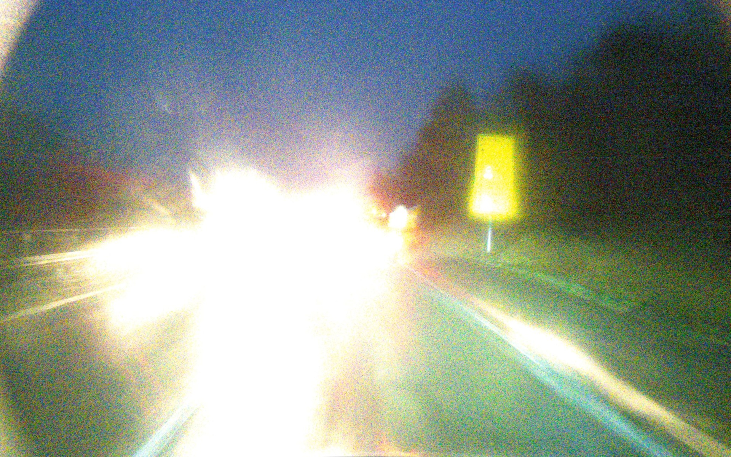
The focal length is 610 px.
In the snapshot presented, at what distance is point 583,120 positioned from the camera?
1017 inches

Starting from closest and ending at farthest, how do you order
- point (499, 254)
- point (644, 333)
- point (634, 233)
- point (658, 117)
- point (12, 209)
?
1. point (644, 333)
2. point (634, 233)
3. point (658, 117)
4. point (499, 254)
5. point (12, 209)

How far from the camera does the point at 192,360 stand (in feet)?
23.0

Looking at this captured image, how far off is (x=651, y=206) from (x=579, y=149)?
277 inches

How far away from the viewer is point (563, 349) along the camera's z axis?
737 centimetres

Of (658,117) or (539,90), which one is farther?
(539,90)

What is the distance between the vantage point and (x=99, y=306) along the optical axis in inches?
439

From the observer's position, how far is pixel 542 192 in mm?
30917

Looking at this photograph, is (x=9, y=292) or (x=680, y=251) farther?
(x=680, y=251)

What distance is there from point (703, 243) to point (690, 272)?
0.88 meters

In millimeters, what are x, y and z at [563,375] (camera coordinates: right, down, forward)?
(2016, 1514, 6466)

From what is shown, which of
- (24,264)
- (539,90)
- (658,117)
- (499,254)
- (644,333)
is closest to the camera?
(644,333)

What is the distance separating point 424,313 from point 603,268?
31.3 feet

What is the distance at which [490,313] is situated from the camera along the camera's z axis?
1068cm

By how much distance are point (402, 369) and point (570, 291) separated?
835 centimetres

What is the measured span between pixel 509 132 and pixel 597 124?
4213mm

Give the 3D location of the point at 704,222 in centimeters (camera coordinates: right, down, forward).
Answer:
(858, -4, 1582)

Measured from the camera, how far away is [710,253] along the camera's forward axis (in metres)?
14.4

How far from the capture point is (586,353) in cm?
707

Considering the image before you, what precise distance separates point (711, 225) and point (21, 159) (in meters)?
30.7

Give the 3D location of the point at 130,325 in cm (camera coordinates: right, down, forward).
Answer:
(-358, 142, 913)

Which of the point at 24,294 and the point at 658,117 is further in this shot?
the point at 658,117

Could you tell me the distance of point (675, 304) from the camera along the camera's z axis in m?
13.1
